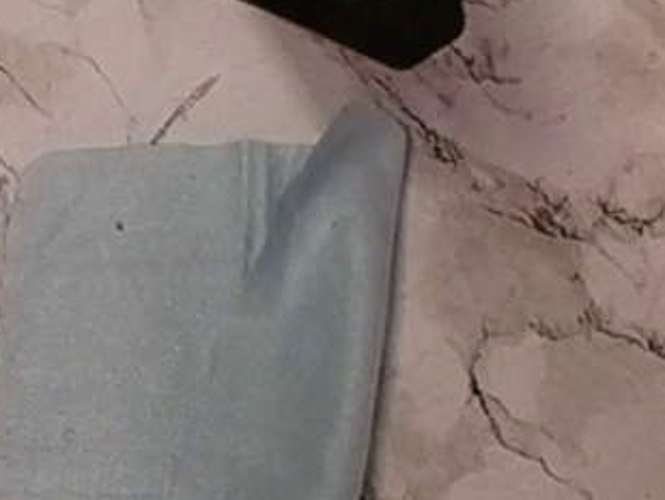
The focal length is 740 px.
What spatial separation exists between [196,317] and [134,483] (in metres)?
0.04

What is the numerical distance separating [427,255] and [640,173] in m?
0.06

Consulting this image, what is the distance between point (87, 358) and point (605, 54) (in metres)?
0.16

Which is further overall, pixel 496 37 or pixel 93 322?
pixel 496 37

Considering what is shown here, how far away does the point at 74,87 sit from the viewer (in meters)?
0.19

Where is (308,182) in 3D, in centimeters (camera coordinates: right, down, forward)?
(-0.6, -1.7, 18.1)

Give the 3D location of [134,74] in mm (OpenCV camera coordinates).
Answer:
(-54, -48, 195)

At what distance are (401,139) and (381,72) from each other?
0.02m

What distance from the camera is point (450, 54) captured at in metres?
0.20

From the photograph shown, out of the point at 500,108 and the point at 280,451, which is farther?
the point at 500,108

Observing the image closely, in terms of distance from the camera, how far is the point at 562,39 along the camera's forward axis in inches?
7.81

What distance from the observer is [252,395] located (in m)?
0.16

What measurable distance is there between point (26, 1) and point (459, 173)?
0.457 feet

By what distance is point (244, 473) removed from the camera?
0.508ft

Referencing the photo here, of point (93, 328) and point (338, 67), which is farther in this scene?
point (338, 67)

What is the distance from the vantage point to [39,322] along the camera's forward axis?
16.9 centimetres

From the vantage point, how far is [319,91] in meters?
0.19

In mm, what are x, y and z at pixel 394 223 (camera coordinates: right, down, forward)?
(15, -6, 177)

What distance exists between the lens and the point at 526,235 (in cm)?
17.6

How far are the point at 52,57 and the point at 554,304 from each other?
0.496 feet

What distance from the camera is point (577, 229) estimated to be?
0.18 metres
